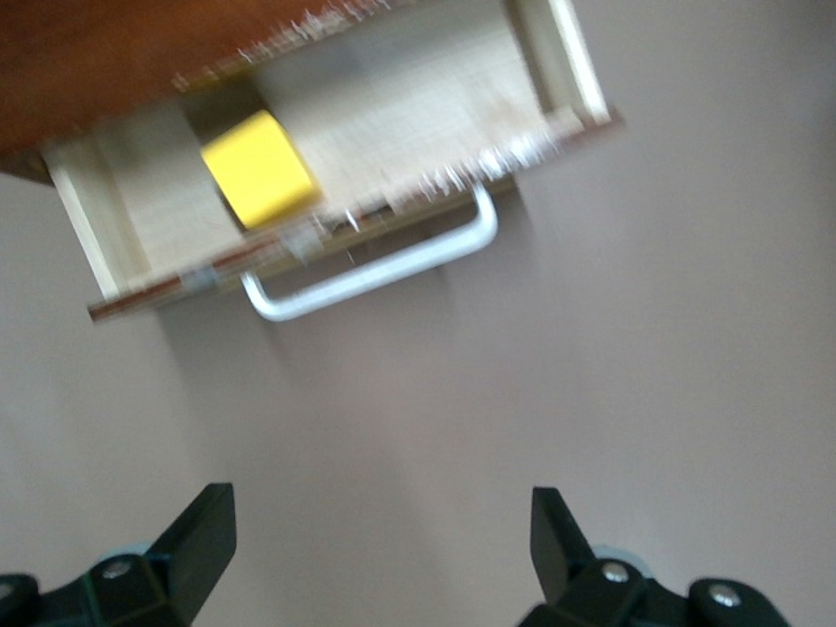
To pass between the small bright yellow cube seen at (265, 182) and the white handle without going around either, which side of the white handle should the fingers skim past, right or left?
Left
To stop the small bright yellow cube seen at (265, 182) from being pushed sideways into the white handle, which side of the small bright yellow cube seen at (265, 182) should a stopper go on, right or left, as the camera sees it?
Right
